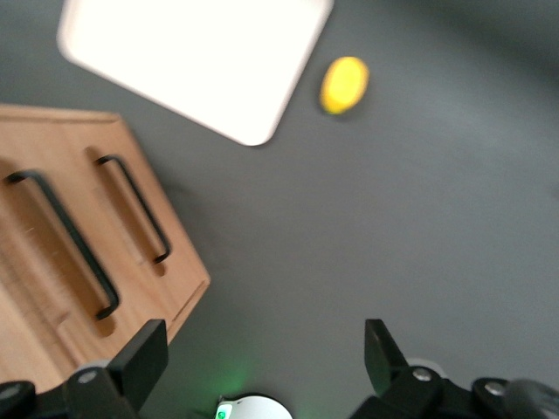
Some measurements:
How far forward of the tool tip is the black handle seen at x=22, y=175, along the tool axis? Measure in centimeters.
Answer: 19.5 centimeters
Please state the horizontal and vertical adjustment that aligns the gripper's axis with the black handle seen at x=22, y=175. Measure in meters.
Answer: 0.259 meters left and 0.065 meters up
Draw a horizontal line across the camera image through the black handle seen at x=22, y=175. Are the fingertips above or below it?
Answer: below
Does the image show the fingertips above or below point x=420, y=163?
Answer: below
